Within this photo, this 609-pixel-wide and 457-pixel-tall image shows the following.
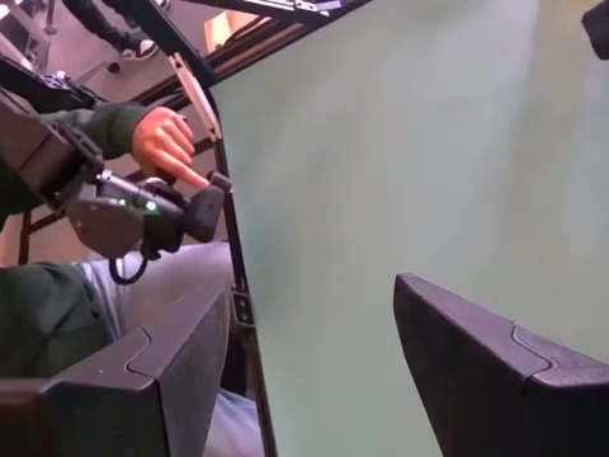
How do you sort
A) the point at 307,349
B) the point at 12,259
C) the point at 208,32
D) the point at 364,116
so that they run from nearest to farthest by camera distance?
the point at 307,349 < the point at 364,116 < the point at 208,32 < the point at 12,259

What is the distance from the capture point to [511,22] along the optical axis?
0.562 meters

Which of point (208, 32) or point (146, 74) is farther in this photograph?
point (146, 74)

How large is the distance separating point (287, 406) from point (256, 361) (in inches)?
2.74

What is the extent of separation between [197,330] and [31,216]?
2769mm

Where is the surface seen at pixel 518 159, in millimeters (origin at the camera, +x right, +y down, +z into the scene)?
(253, -82, 499)

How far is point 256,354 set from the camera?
53.9cm

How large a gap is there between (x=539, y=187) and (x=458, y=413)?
0.472m

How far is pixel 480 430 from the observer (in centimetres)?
7.3

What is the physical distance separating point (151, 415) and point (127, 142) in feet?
1.572

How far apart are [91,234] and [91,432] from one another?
1.198 feet

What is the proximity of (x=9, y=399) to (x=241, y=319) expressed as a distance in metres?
0.516

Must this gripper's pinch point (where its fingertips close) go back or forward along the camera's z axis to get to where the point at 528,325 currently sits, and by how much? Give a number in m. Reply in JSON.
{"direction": "forward", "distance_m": 0.326}

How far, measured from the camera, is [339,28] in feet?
2.238

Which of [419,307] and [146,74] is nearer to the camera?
[419,307]

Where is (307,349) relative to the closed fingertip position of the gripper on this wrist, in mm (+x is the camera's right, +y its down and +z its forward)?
(-2, 134, 407)

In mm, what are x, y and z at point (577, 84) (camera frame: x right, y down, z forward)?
(324, -171, 501)

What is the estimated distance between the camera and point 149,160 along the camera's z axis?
1.530 ft

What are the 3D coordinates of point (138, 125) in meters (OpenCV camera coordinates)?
(-0.197, -0.123, 0.476)

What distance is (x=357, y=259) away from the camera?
534 mm

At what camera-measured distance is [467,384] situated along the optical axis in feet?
0.248

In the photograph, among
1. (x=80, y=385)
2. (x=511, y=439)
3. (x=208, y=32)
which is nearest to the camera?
(x=80, y=385)

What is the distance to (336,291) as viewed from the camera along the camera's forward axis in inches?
20.83

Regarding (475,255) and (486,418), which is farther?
(475,255)

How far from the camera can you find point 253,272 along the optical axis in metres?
0.588

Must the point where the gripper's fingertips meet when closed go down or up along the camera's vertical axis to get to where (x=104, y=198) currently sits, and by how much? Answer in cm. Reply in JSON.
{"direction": "up", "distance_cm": 4.5}

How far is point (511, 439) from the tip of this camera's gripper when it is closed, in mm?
55
